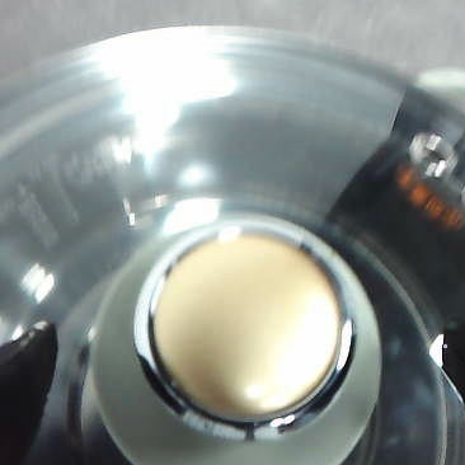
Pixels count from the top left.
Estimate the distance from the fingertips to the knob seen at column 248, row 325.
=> 16 millimetres
